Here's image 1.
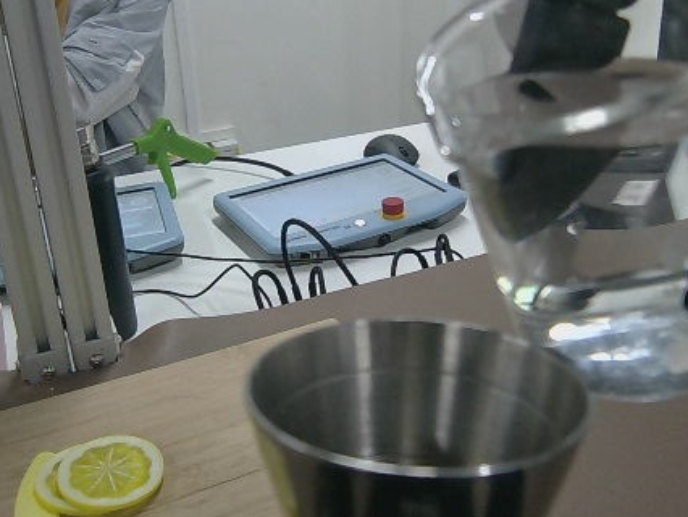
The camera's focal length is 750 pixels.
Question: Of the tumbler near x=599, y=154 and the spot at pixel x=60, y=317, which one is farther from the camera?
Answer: spot at pixel x=60, y=317

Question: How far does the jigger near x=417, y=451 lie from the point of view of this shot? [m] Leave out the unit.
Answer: 0.158

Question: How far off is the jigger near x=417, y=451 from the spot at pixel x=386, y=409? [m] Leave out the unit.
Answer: 0.012

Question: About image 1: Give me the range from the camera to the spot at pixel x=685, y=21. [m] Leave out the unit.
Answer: 0.114

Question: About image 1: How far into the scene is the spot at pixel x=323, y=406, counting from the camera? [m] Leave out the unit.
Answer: 0.163

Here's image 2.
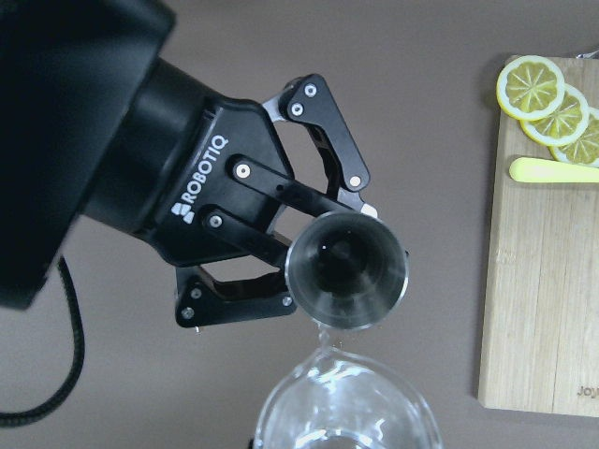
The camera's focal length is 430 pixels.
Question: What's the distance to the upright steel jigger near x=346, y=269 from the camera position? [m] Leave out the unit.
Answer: 0.207

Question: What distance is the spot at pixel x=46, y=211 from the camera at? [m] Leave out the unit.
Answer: 0.112

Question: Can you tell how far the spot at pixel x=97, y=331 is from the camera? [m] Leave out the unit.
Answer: 0.447

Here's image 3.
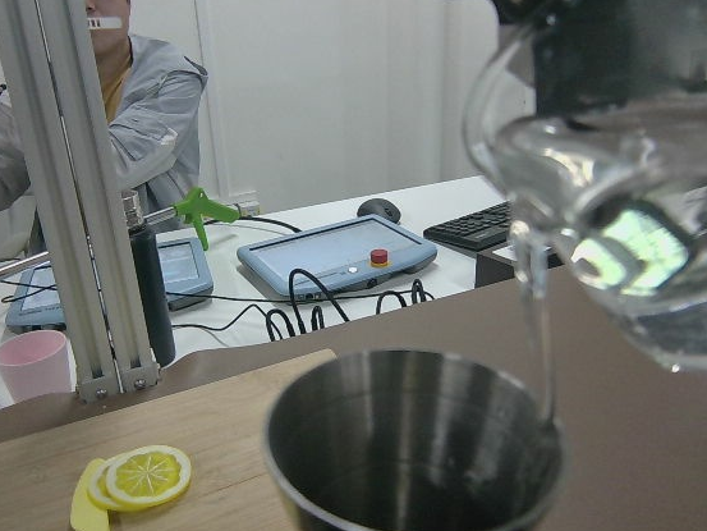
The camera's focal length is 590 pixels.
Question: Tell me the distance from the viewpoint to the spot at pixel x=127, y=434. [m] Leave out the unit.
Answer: 0.463

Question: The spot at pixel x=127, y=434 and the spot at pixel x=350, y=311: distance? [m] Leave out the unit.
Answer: 0.455

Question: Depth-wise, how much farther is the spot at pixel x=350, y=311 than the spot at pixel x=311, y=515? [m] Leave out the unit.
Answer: 0.721

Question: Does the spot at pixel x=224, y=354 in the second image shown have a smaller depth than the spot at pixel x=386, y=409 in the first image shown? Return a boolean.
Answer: False

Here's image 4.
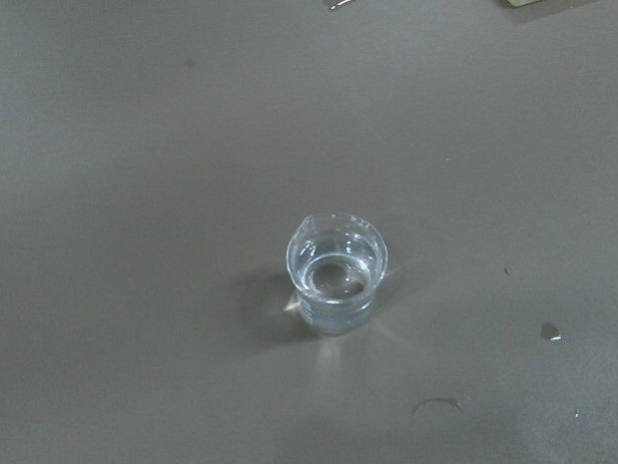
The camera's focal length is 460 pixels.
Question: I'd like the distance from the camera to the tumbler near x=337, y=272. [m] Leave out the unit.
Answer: 0.288

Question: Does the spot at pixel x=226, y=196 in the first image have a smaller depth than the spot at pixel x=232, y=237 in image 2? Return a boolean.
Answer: False

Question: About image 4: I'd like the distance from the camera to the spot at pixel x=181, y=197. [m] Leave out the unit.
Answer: 0.321

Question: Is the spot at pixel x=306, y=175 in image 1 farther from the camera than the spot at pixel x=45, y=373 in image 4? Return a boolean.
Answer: True

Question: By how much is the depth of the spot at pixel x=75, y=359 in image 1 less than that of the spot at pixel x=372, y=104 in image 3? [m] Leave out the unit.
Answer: 2.192

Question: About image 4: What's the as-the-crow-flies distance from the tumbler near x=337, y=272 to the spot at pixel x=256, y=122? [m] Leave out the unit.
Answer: 0.137

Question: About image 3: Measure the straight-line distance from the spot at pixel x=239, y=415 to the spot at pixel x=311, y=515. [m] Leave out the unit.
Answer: 0.338

